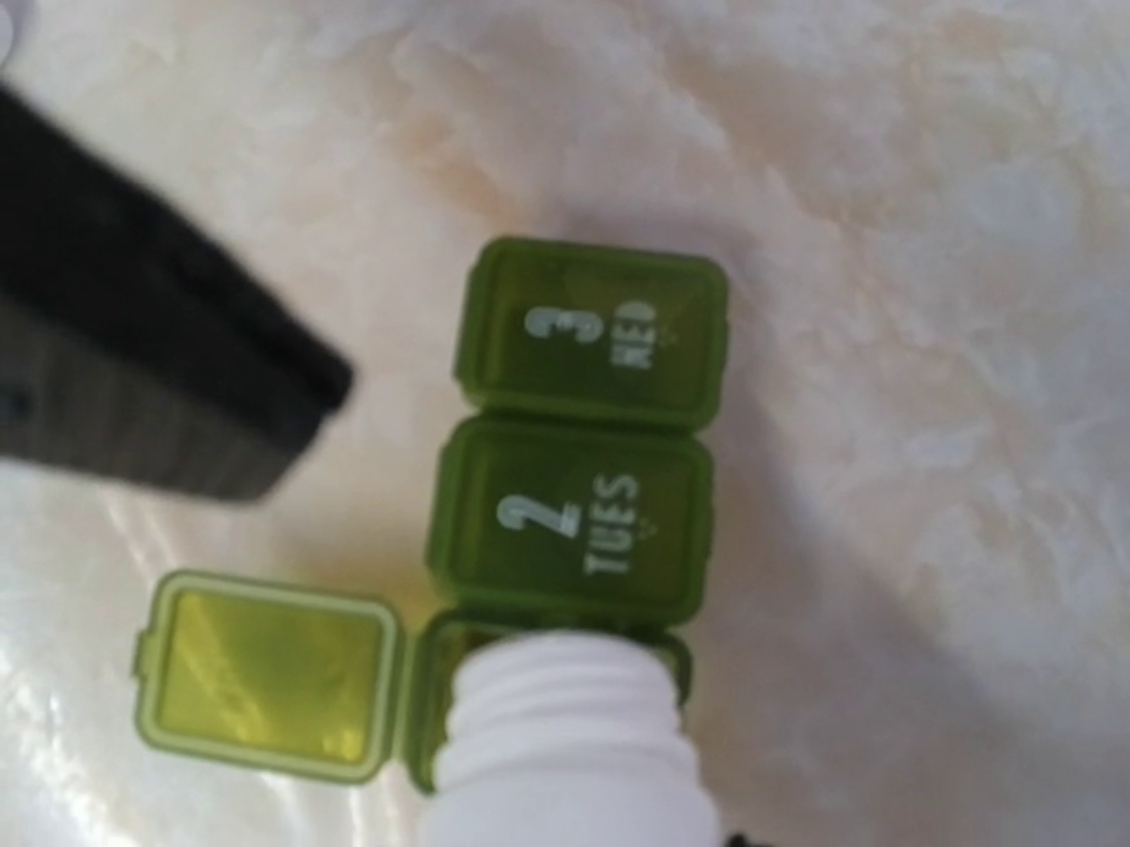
the green pill organizer at [587, 334] width	0.03 m.
the green pill organizer at [587, 334] length estimate	0.04 m.
est. distance the white bottle at [567, 754] to the green pill organizer at [587, 334]	0.07 m.
the green pill organizer at [587, 334] depth (from camera)	0.14 m.
the white bottle at [567, 754] depth	0.08 m.
